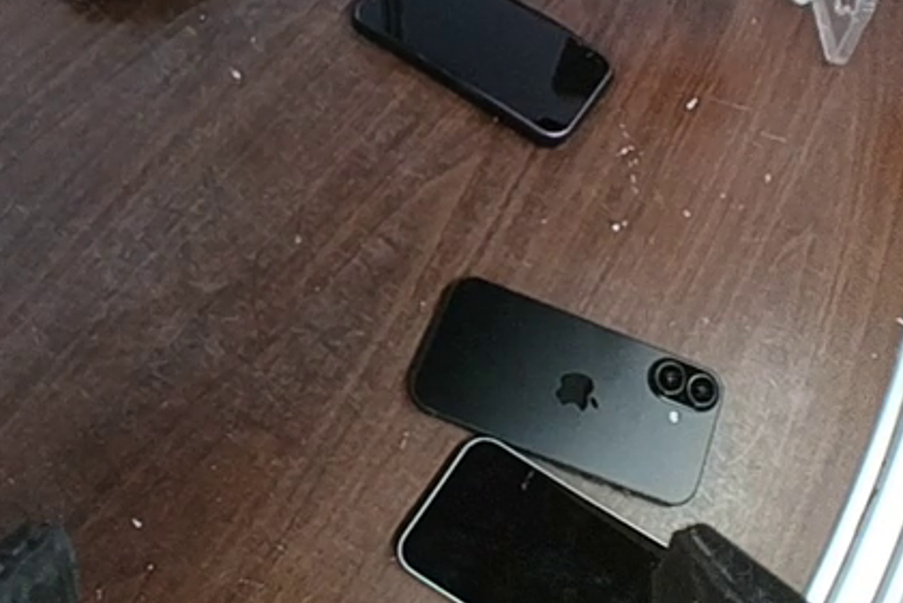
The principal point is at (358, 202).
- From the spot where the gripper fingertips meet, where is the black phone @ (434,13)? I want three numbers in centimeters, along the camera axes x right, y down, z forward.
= (4.3, -16.6, 32.8)
